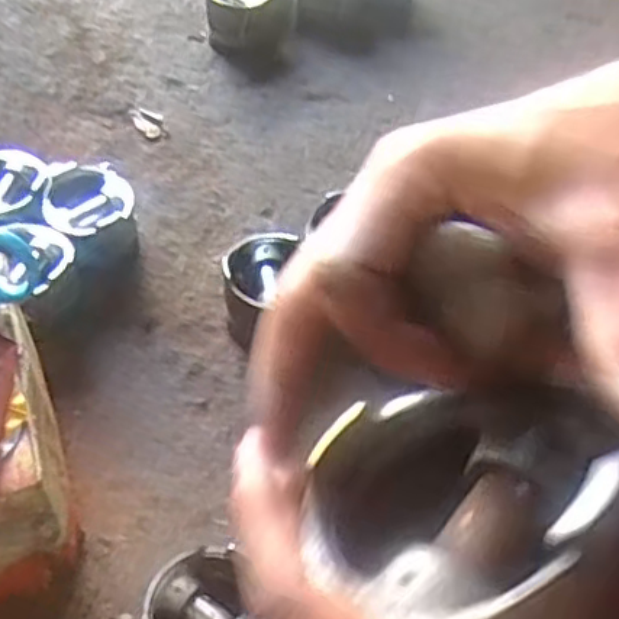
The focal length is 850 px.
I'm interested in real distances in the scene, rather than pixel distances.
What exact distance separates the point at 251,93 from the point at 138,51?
0.183 meters

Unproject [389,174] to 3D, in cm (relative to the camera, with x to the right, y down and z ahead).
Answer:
(2.2, -3.8, 23.7)

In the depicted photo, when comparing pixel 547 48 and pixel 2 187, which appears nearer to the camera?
pixel 2 187

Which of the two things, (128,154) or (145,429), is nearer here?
(145,429)

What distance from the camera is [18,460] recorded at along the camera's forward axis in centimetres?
57.9

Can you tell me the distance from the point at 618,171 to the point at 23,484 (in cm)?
46.1

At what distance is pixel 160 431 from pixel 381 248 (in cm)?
60.5

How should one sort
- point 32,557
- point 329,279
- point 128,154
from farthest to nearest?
point 128,154 → point 32,557 → point 329,279

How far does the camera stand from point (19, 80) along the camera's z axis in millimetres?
1095

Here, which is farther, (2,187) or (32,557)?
(2,187)

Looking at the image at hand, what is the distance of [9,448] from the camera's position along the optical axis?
582mm

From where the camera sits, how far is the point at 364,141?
1.060 m

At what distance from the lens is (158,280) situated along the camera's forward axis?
90.6 cm

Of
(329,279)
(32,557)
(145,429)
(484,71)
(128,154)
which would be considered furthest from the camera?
(484,71)

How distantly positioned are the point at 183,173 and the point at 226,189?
60 millimetres

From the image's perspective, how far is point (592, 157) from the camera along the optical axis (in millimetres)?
238

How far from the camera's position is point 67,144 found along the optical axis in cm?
103.9

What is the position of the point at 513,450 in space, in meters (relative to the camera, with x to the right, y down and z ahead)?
(0.061, 0.042, 0.263)

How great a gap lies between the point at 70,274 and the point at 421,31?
640 millimetres

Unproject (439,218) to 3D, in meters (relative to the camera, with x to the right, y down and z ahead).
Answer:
(0.036, -0.025, 0.237)

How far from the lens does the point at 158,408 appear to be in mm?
815

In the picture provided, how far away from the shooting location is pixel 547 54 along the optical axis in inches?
48.09

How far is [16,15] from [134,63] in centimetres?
20.9
